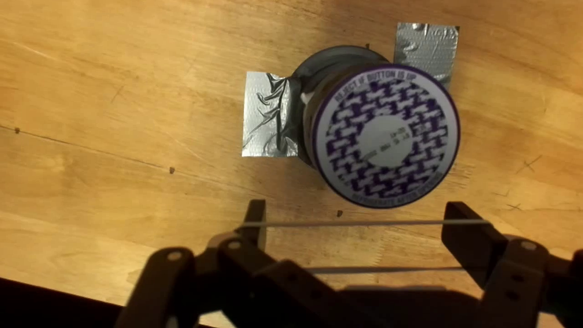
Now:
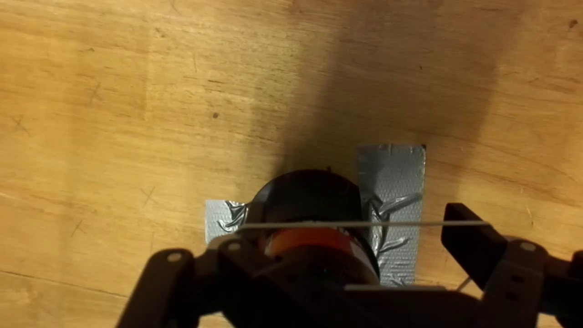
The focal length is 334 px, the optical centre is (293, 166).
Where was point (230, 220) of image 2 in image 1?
[270, 93]
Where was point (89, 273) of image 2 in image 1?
[126, 142]
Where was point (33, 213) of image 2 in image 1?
[73, 76]
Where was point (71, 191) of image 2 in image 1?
[114, 54]
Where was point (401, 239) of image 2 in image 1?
hidden
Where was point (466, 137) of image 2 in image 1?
[496, 22]
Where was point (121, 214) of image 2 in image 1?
[162, 82]
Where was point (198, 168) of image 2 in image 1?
[243, 38]
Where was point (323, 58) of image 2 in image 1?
out of view
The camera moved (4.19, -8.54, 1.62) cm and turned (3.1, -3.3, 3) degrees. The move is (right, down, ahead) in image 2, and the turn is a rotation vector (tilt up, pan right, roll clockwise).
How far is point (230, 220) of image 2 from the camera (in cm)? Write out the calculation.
Match in image 1: (270, 93)
Lens distortion: small
Corrected for the turn = (270, 93) rotated by (-3.1, 3.3, -3) degrees = (286, 113)
Parallax in y = 113 − 220 = -107 px
Pixels from centre = 113 − 166 = -53 px
Depth = (focal length × move down − pixels from centre × move ahead) ÷ parallax = (334 × (-8.54) − (-53) × 1.62) ÷ (-107) = (-2852.36 − (-85.86)) ÷ (-107) = -2766.5 ÷ (-107) = 25.9 cm
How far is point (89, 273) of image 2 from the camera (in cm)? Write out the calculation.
Match in image 1: (126, 142)
Lens distortion: small
Corrected for the turn = (126, 142) rotated by (-3.1, 3.3, -3) degrees = (149, 169)
Parallax in y = 169 − 273 = -104 px
Pixels from centre = 169 − 166 = 3 px
Depth = (focal length × move down − pixels from centre × move ahead) ÷ parallax = (334 × (-8.54) − 3 × 1.62) ÷ (-104) = (-2852.36 − 4.86) ÷ (-104) = -2857.22 ÷ (-104) = 27.5 cm
